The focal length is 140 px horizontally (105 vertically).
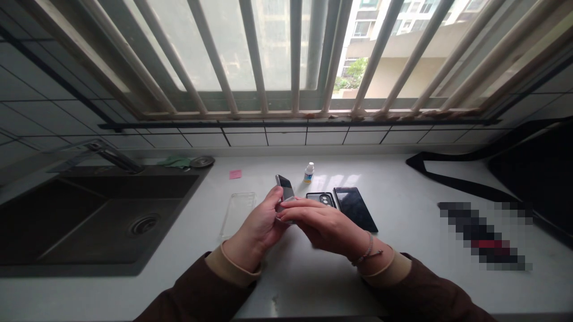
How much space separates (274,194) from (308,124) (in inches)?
13.49

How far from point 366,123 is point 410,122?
157 millimetres

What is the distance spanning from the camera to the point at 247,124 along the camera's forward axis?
497 millimetres

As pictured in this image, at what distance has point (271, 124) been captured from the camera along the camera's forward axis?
0.498 metres

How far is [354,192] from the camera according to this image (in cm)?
42.9

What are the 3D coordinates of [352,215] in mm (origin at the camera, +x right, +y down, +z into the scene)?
(159, 187, 372)

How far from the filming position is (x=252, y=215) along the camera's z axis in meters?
0.265

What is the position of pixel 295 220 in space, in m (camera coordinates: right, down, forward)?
(0.008, 0.128, 0.233)

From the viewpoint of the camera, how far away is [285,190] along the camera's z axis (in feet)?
1.252

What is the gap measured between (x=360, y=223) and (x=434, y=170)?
1.249ft

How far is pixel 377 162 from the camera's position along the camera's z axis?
564 millimetres

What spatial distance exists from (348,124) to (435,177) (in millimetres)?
381

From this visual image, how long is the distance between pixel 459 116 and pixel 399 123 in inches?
7.18

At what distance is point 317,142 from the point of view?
0.569 metres

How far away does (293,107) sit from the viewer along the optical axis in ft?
1.525

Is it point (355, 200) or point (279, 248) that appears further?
point (355, 200)

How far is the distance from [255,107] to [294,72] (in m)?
0.175

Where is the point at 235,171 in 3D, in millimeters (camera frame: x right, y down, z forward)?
(-197, 49, 516)

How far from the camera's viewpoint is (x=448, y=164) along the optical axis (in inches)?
20.42
